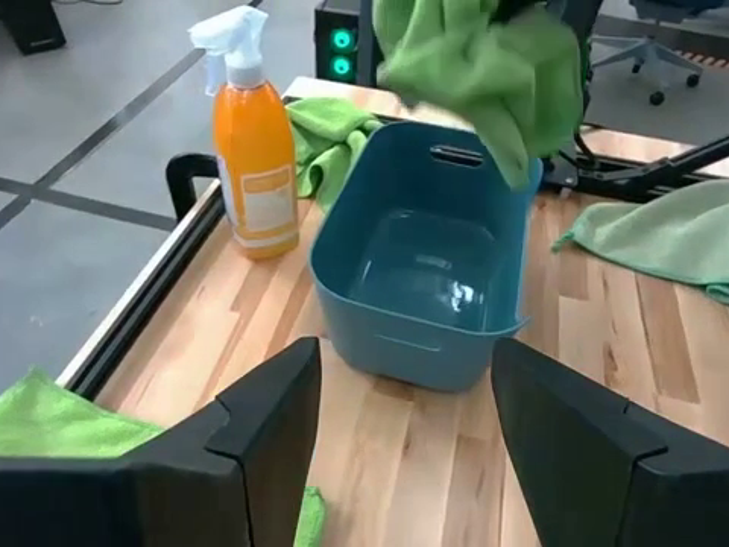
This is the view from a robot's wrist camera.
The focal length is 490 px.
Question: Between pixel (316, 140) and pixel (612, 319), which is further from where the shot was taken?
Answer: pixel (316, 140)

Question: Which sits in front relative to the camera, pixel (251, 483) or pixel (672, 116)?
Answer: pixel (251, 483)

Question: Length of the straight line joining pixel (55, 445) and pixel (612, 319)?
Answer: 539 mm

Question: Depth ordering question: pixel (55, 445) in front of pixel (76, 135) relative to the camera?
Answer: yes

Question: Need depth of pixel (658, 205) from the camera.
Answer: 619 mm

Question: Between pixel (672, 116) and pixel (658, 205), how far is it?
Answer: 2364 mm

